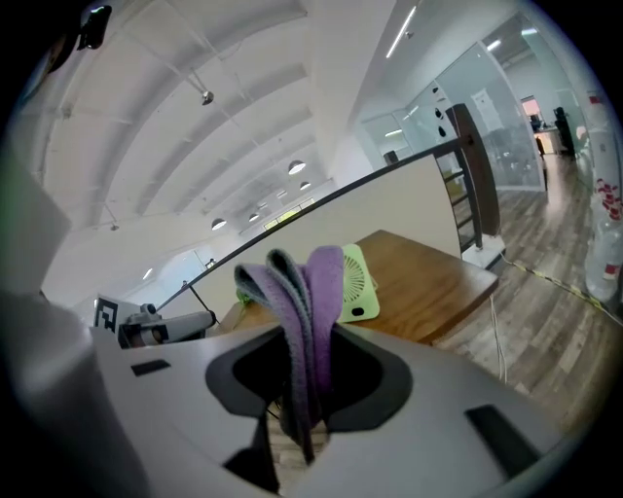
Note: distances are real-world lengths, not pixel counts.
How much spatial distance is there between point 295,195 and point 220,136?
372.5 centimetres

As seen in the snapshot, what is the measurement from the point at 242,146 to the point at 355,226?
431.4 cm

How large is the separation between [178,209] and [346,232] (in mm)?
5744

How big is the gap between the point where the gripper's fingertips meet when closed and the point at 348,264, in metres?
0.218

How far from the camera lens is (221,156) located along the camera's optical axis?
3185 millimetres

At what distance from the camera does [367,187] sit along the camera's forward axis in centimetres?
69.7

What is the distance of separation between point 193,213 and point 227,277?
556.5 centimetres

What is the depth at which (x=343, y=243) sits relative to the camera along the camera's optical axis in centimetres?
77.1

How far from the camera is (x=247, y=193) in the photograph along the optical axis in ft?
17.621

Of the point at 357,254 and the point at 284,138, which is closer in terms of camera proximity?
the point at 357,254

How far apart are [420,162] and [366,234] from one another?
532 mm

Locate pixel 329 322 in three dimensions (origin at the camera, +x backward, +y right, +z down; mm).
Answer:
(-87, 10, 46)

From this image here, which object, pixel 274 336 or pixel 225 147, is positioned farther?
pixel 225 147

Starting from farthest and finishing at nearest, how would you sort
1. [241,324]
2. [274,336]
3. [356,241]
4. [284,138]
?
[284,138] → [356,241] → [241,324] → [274,336]

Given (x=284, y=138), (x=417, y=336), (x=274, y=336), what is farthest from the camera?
(x=284, y=138)

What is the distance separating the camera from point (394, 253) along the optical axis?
469 millimetres

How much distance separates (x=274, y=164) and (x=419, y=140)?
4.614 m

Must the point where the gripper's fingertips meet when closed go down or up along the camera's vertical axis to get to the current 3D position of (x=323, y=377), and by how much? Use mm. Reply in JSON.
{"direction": "down", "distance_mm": 34}

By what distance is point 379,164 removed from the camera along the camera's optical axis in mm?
2958

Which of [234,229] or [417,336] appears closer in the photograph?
[417,336]

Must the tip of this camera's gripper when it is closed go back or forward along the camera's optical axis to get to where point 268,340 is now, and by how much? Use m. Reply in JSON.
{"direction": "back", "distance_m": 0.037}

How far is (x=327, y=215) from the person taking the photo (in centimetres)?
73.6

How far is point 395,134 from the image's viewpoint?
9.135 ft

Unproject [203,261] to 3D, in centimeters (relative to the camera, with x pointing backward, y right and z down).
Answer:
(-557.0, -480.9, 48.5)

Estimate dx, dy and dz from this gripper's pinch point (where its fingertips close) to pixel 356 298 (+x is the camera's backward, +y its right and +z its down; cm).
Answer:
(-19.3, 10.0, 5.0)

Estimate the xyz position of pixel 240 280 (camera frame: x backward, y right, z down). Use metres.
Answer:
(-0.094, -0.050, 0.021)

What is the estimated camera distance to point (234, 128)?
8.544 feet
